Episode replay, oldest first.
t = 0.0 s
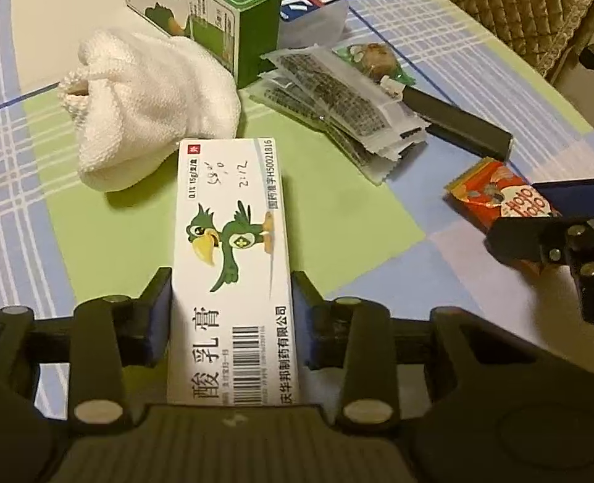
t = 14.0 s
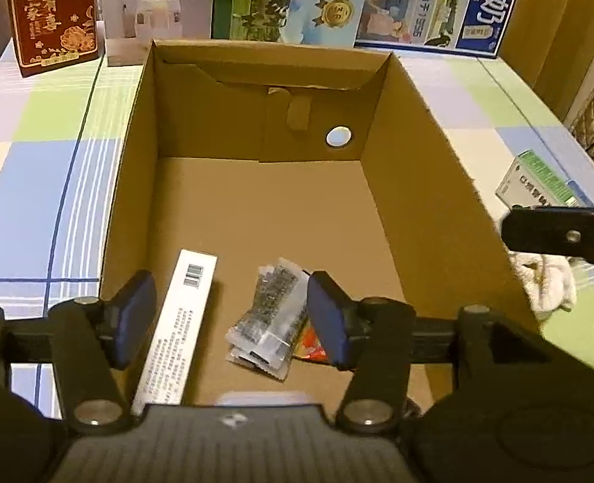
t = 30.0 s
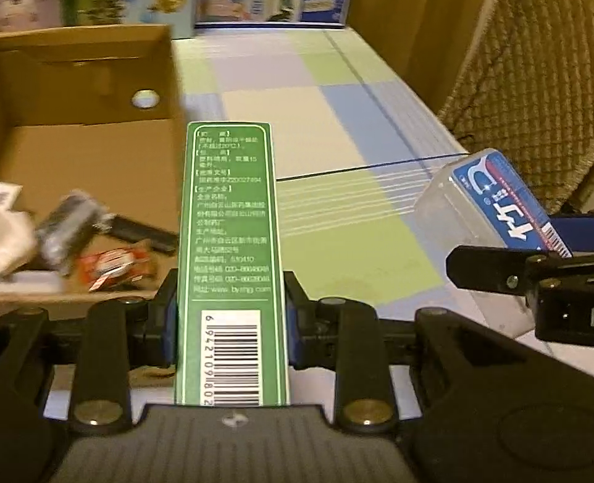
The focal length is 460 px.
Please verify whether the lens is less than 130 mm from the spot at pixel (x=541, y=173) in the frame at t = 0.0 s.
no
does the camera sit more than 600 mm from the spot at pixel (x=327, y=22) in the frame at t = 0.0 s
no
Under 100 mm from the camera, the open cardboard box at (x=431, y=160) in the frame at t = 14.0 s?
no
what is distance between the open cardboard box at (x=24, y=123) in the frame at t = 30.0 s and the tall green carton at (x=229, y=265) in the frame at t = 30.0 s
about 480 mm
